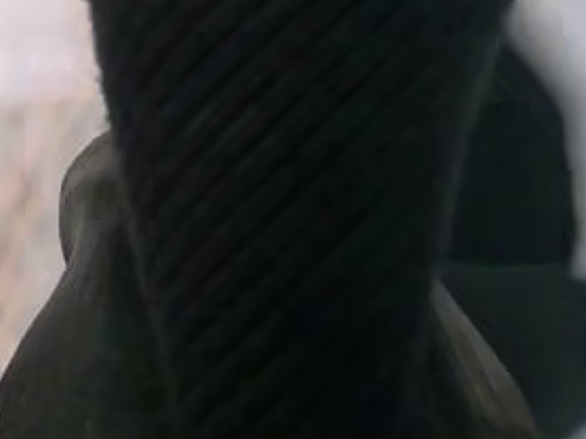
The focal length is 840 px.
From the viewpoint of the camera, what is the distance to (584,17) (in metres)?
0.775

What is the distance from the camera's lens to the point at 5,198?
0.807 meters

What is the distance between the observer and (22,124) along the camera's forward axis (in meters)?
0.815

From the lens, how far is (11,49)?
2.707ft

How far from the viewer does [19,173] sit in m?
0.808

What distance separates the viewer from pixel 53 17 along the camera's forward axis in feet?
2.707
